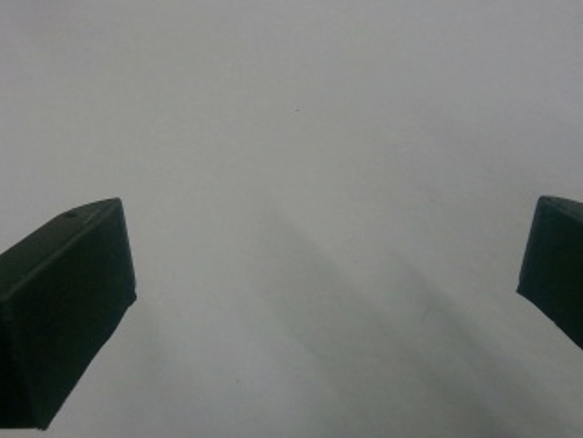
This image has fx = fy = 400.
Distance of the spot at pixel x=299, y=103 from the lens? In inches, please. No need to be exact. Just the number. 7
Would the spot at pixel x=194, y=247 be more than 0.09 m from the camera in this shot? yep
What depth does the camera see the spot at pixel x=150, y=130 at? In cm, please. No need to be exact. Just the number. 19
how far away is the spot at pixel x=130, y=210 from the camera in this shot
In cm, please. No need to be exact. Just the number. 17
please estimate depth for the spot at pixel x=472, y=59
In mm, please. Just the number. 178
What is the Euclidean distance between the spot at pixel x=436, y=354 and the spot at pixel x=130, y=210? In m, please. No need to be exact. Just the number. 0.13
